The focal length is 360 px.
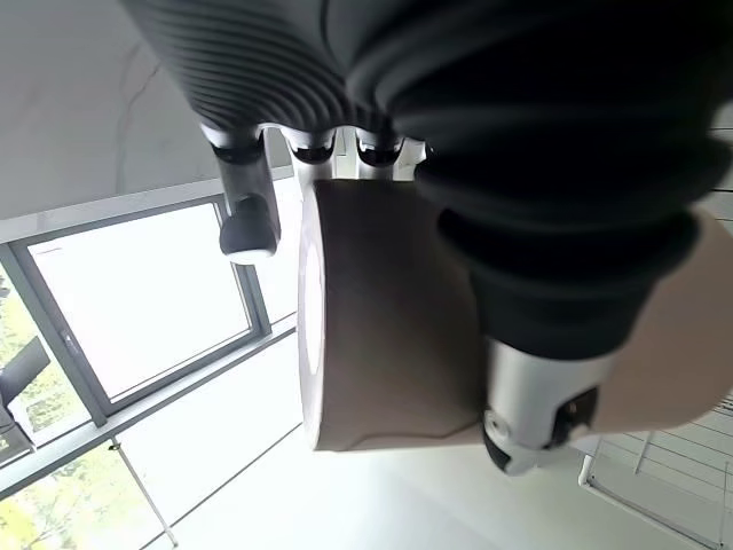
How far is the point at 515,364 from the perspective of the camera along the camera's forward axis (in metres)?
0.08

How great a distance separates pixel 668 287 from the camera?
0.10 meters

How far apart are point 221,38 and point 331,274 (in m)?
0.05

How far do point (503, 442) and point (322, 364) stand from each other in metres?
0.05

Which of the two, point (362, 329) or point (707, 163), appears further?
point (362, 329)

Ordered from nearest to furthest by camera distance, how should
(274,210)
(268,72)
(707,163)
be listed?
(707,163) → (268,72) → (274,210)

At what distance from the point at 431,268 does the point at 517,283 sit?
3.4 centimetres

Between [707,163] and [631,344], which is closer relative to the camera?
[707,163]

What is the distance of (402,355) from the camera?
0.10 m

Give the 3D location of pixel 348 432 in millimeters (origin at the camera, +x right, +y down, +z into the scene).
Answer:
(-7, 38, 98)

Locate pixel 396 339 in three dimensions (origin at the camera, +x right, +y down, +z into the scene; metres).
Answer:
(0.006, 0.012, 0.096)

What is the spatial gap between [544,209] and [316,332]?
7.1 cm

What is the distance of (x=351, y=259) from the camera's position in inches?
3.86

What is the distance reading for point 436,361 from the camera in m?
0.10

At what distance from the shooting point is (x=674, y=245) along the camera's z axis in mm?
58

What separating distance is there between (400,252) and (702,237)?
9.8 cm

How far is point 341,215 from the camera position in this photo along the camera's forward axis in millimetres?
103

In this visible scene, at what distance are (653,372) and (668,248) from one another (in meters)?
0.07

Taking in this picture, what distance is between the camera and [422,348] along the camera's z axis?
9.7cm

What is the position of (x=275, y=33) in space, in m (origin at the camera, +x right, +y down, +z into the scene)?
(-0.017, -0.045, 0.062)

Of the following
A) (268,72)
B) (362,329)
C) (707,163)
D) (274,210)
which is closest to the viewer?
(707,163)

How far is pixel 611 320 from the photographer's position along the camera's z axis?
0.07 meters

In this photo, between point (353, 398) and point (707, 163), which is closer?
point (707, 163)
